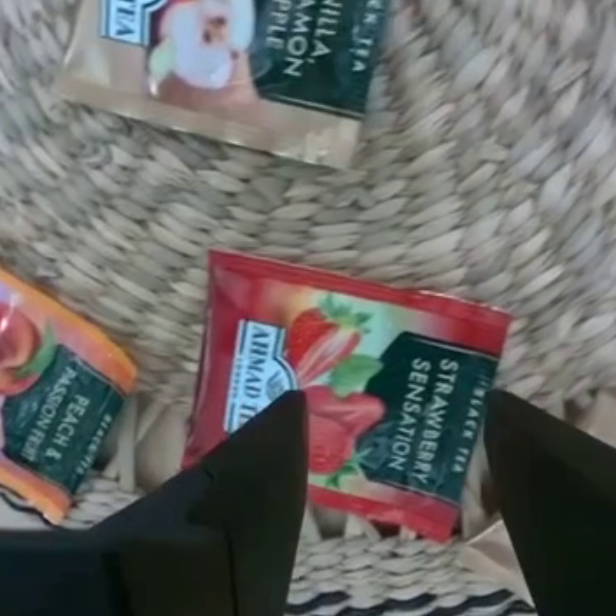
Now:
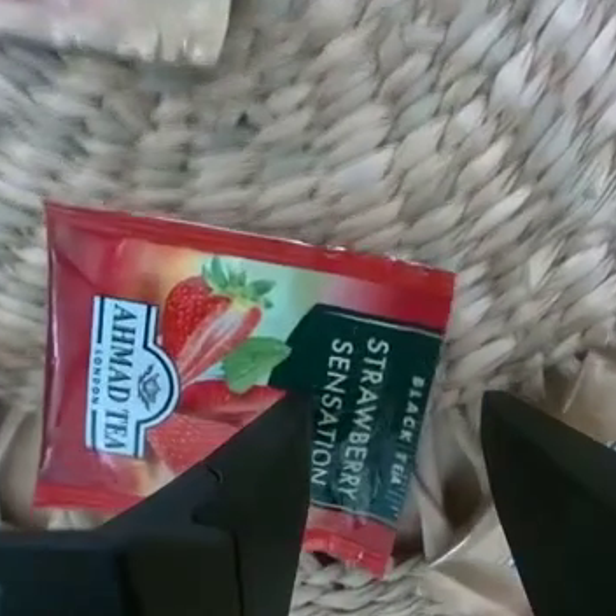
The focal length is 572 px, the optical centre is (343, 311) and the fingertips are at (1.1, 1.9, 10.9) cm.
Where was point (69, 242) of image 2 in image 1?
[223, 278]
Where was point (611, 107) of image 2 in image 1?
out of view
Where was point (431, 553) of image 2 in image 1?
[467, 534]
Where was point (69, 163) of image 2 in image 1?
[218, 224]
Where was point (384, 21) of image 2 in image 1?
[463, 140]
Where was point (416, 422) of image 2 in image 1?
[476, 424]
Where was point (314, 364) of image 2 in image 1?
[399, 377]
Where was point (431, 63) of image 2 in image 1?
[495, 172]
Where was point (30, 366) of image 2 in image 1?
[172, 369]
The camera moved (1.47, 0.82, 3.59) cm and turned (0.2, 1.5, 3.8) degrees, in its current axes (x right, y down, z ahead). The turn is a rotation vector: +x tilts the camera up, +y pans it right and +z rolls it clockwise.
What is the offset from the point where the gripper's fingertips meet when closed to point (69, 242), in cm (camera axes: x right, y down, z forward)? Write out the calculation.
In image 1: (223, 278)
Lens distortion: small
With the camera's turn undone = (223, 278) rotated by (-0.2, -1.5, -3.8) degrees = (205, 288)
Parallax in x = 205 - 69 = 136 px
Pixels from centre = 205 - 343 = -138 px
Depth = (focal length * move right - pixels from centre * move ahead) / parallax = (572 * 1.47 - (-138) * 3.59) / 136 = (840.84 - (-495.42)) / 136 = 1336.26 / 136 = 9.8 cm
Right of the camera = (x - centre x) * depth / focal length = (69 - 343) * 9.8 / 572 = -4.7 cm
Down from the camera = (y - centre y) * depth / focal length = (242 - 311) * 9.8 / 572 = -1.2 cm
Offset = (right, down, depth) - fingertips = (-4.7, -1.2, 9.8) - (1.1, 1.9, 10.9) = (-5.8, -3.1, -1.1) cm
Between the fingers? no
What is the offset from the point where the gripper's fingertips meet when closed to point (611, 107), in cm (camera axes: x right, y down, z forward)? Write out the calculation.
In image 1: out of view, so can't triangulate
Depth by eye: about 9.6 cm
Right of the camera = (x - centre x) * depth / focal length = (611 - 343) * 9.6 / 572 = 4.5 cm
Down from the camera = (y - centre y) * depth / focal length = (107 - 311) * 9.6 / 572 = -3.4 cm
Offset = (right, down, depth) - fingertips = (4.5, -3.4, 9.6) - (1.1, 1.9, 10.9) = (3.4, -5.3, -1.3) cm
Between the fingers? no
